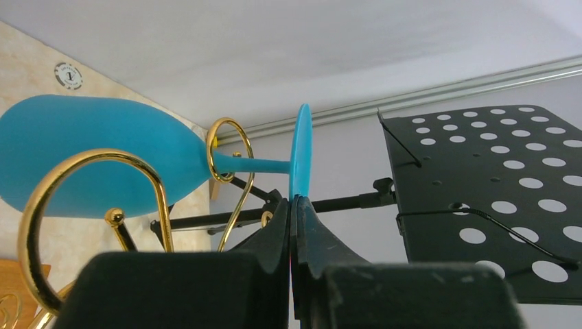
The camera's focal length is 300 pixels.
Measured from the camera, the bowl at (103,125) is 155mm away.
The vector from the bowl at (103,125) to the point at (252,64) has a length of 421mm.
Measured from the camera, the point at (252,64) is 543mm away.
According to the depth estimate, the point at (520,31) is 524mm from the camera.
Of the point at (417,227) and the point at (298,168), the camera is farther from the point at (417,227).
